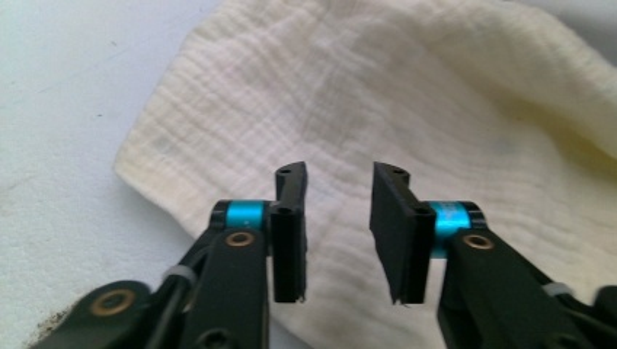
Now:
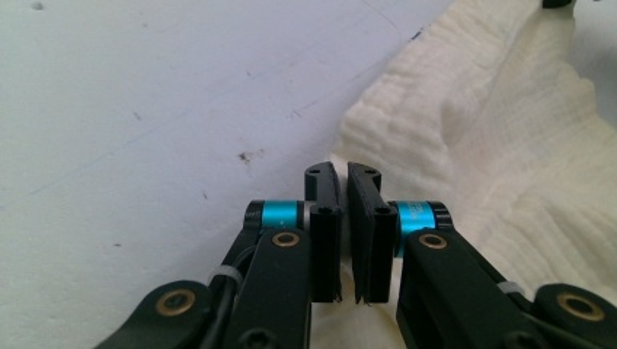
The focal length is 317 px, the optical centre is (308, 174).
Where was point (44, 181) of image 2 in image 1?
[47, 87]
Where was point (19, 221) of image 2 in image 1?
[32, 110]
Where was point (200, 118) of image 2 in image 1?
[160, 41]
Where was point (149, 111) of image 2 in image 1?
[121, 41]
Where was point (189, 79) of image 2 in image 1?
[152, 19]
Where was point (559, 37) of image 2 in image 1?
out of view
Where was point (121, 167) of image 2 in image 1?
[102, 75]
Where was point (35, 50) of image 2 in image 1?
[37, 15]
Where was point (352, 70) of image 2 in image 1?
out of view
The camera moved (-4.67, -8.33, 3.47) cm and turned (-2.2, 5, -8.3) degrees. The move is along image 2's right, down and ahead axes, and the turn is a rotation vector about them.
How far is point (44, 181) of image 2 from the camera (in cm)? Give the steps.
Same point in image 1: (47, 87)
Lens distortion: small
With the camera's turn undone = (47, 87) rotated by (2.2, -5, 8.3) degrees = (11, 24)
Shift in y = 24 - 181 = -157 px
Pixels from centre = 24 - 174 = -150 px
Depth = (focal length * move down - pixels from centre * move ahead) / shift = (317 * (-8.33) - (-150) * 3.47) / (-157) = (-2640.61 - (-520.5)) / (-157) = -2120.11 / (-157) = 13.5 cm
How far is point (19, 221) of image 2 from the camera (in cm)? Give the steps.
Same point in image 1: (32, 110)
Lens distortion: small
With the camera's turn undone = (32, 110) rotated by (2.2, -5, 8.3) degrees = (-10, 46)
Shift in y = 46 - 221 = -175 px
Pixels from centre = 46 - 174 = -128 px
Depth = (focal length * move down - pixels from centre * move ahead) / shift = (317 * (-8.33) - (-128) * 3.47) / (-175) = (-2640.61 - (-444.16)) / (-175) = -2196.45 / (-175) = 12.6 cm
